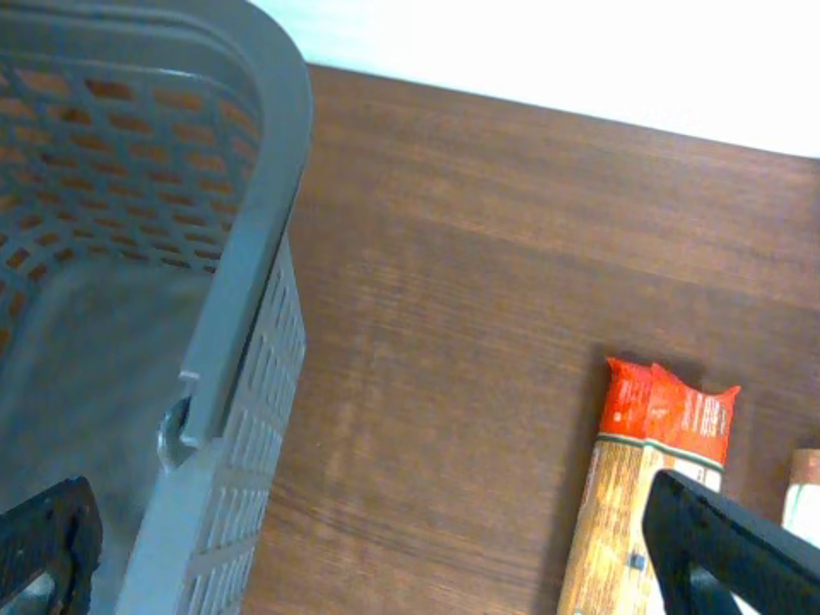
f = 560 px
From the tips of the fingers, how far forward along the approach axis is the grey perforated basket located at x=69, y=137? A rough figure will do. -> 251 mm.
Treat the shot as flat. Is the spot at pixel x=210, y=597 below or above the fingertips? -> Below.
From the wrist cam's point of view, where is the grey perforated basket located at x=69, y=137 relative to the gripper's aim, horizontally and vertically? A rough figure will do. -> Left: 173 mm, up: 22 mm.
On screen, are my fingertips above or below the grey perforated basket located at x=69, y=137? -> Below.
